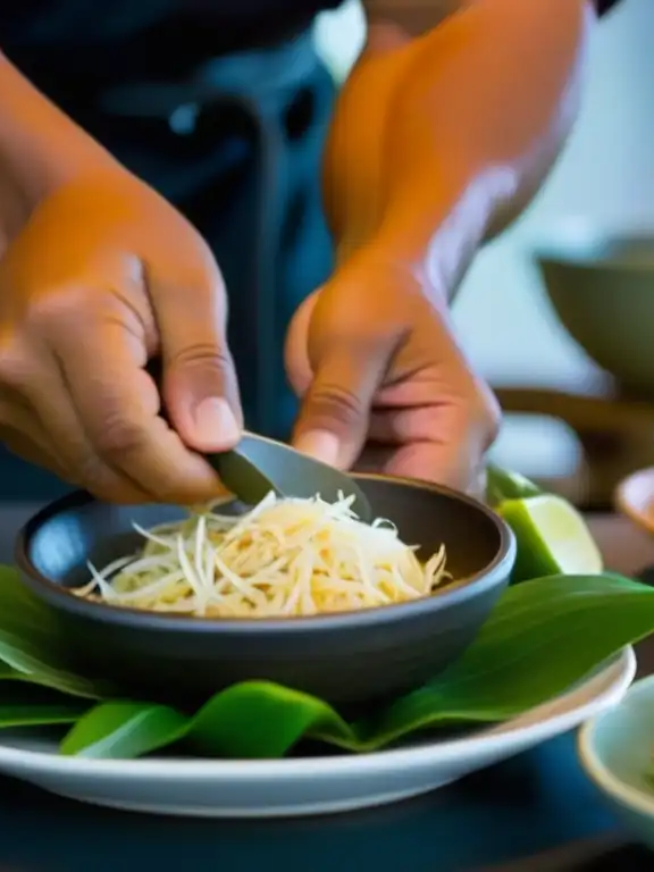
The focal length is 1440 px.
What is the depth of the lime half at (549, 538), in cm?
82.1
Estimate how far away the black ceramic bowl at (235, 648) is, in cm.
59.1
